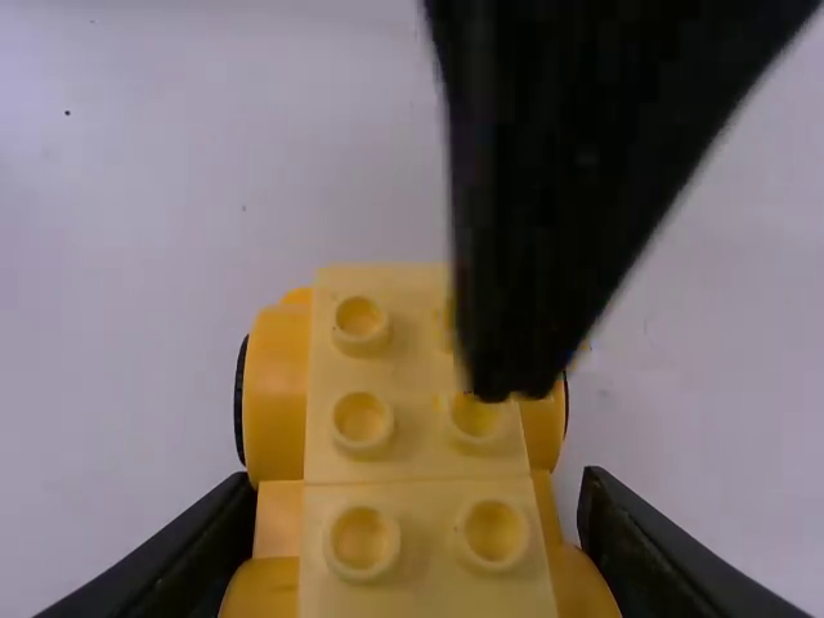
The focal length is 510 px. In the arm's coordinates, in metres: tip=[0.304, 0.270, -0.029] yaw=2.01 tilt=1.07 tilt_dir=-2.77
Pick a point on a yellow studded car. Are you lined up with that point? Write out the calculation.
Yellow studded car: at (415, 444)
Going straight down, the gripper lands at: (417, 500)
Error right in the image: about -0.005 m
Error up in the image: about -0.001 m
Image right, in the arm's axes = (cos(yaw), sin(yaw)) = (cos(2.01), sin(2.01)) = (-0.425, 0.905)
Image up, in the arm's axes = (-sin(yaw), cos(yaw)) = (-0.905, -0.425)
Move = error right * image right + error up * image up = -0.005 * (-0.425, 0.905) + (-0.001) * (-0.905, -0.425) = (0.003, -0.004) m
Target = tip + move = (0.304, 0.270) + (0.003, -0.004) = (0.307, 0.266) m
Distance to move = sqrt(0.003^2 + (-0.004)^2) = 0.005 m
Lined up (within 0.02 m)? 0.005 < 0.02, so yes
